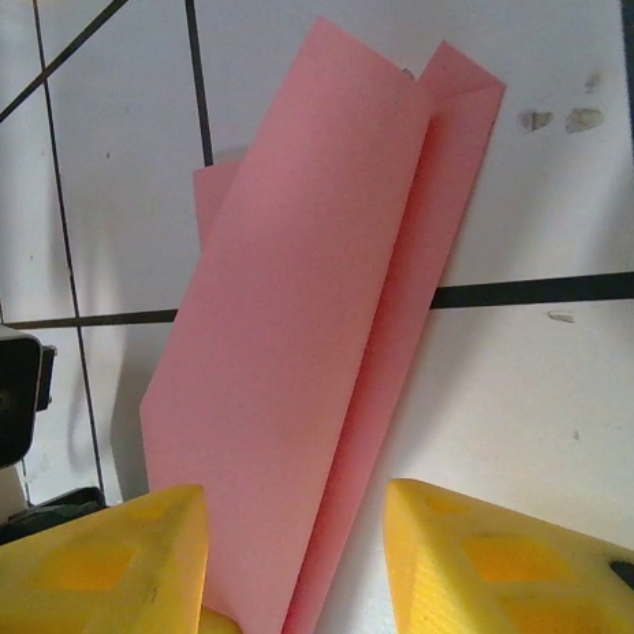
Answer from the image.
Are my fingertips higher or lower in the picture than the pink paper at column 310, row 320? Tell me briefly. The fingertips are lower in the picture.
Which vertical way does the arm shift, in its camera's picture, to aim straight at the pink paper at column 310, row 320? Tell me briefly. The gripper should go up.
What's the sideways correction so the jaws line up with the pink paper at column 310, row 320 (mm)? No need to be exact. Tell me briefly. For the pink paper at column 310, row 320: 4 millimeters to the right.
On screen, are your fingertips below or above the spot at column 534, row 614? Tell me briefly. In the photo, the fingertips are above the spot at column 534, row 614.
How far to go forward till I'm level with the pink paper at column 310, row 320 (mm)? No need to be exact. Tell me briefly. 27 millimeters in the pointing direction.
